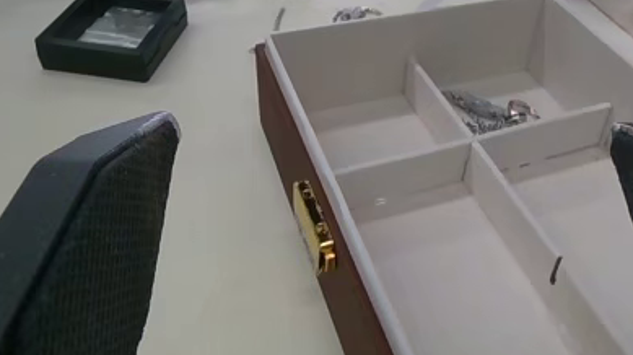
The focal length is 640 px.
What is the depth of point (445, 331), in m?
0.248
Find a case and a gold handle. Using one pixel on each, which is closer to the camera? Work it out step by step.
Case: pixel (475, 259), depth ≈ 27.5 cm
Gold handle: pixel (318, 235), depth ≈ 23.0 cm
Comparison: 23.0 < 27.5
Closer to the camera: gold handle
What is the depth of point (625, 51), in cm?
31.5
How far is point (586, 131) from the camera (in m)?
0.322
